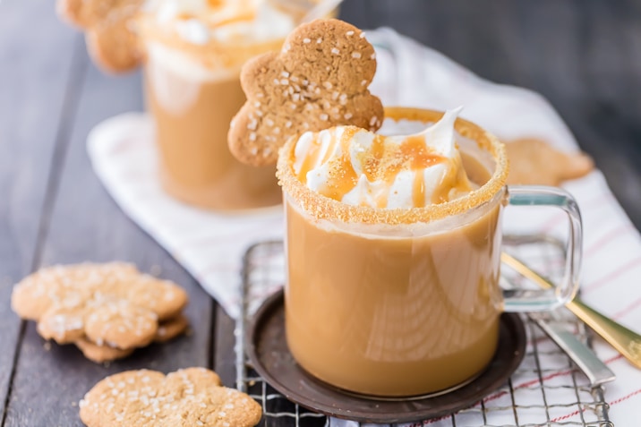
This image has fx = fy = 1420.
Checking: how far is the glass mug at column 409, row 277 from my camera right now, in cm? 52 centimetres.
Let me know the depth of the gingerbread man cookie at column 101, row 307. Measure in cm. 60 centimetres.
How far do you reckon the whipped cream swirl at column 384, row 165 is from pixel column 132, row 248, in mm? 208 millimetres.
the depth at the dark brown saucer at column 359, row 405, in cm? 54 centimetres.
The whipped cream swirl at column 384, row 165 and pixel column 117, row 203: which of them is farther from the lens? Pixel column 117, row 203.
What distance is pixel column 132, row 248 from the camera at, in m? 0.69 metres.
